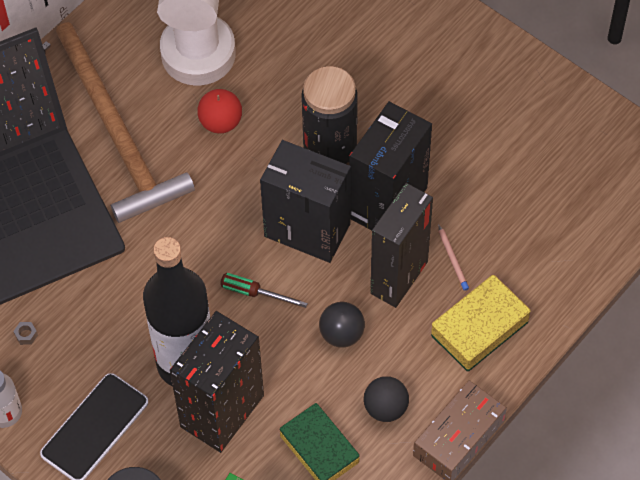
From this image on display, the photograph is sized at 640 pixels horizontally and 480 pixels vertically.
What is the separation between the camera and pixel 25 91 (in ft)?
8.274

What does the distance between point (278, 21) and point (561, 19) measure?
125.1 centimetres

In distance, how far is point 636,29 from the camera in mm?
3808

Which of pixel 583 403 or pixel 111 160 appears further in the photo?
pixel 583 403

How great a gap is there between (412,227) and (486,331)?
181 mm

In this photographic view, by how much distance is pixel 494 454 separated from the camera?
11.078 feet

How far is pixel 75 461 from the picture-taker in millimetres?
2375

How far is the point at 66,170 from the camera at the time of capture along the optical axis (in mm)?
2572

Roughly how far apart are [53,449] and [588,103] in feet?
2.833

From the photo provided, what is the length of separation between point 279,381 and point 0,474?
108.9 cm

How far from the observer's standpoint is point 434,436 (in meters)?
2.349

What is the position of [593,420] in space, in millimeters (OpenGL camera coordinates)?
(484, -320, -3406)

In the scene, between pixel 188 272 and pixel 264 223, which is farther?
pixel 264 223

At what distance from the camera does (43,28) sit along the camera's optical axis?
9.525 ft

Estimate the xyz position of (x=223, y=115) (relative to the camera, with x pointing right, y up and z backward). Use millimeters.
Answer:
(-129, 166, -2568)

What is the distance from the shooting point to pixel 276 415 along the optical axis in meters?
2.411

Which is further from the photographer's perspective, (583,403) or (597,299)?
(583,403)

